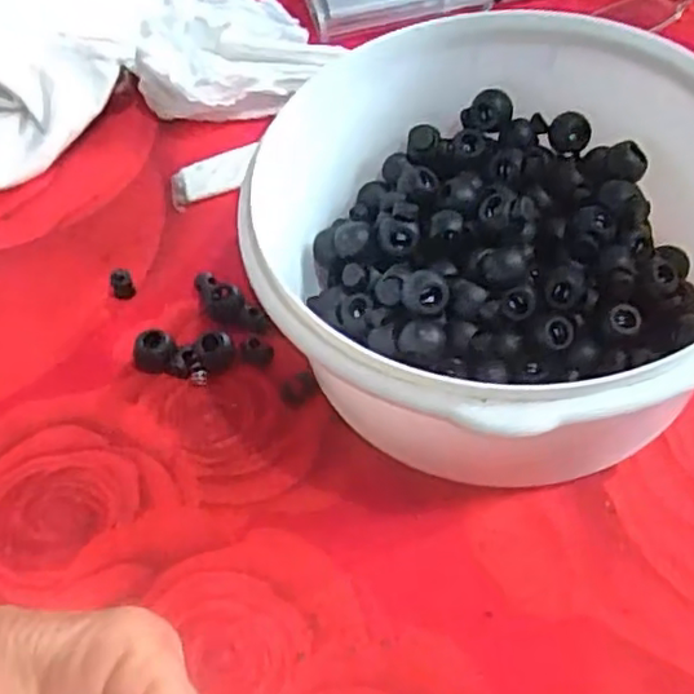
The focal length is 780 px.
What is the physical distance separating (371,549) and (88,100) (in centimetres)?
24.4

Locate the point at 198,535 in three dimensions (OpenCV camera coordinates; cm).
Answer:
(-5.0, 6.3, 26.1)

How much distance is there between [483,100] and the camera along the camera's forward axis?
29.7cm

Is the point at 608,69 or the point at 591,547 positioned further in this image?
the point at 608,69

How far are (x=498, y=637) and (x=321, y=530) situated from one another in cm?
6.7

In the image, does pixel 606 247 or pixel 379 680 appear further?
pixel 606 247

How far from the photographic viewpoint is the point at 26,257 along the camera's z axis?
0.340 metres

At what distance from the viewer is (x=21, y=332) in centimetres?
31.6

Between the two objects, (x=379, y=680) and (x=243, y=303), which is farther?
(x=243, y=303)

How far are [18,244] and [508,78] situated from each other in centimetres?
21.3

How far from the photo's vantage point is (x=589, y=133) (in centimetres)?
29.4

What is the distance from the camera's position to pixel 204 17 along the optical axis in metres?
0.385

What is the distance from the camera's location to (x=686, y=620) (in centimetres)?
22.6

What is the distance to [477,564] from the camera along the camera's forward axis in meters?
0.245

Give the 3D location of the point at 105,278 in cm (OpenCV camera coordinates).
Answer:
(-10.0, -2.8, 33.2)

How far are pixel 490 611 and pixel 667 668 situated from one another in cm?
5.4

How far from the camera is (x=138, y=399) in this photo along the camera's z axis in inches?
11.62

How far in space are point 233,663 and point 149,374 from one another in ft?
0.377

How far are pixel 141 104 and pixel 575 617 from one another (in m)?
0.306

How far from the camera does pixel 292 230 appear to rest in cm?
28.4

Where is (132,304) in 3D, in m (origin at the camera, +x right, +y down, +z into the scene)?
(-0.087, -0.017, 0.323)

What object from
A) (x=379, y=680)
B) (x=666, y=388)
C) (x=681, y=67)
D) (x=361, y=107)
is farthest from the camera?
(x=361, y=107)

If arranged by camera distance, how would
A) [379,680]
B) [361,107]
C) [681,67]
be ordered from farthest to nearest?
[361,107], [681,67], [379,680]
